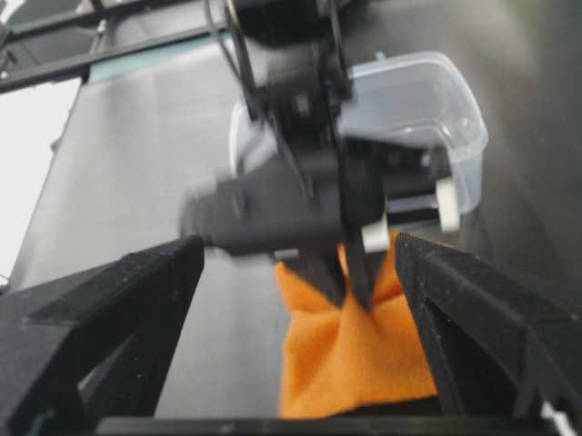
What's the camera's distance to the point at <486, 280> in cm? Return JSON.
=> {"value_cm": 10.6}
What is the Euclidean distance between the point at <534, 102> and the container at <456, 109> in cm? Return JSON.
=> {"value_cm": 8.8}
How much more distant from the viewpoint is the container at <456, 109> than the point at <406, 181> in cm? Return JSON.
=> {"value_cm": 19.0}
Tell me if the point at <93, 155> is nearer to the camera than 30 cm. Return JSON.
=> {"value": false}
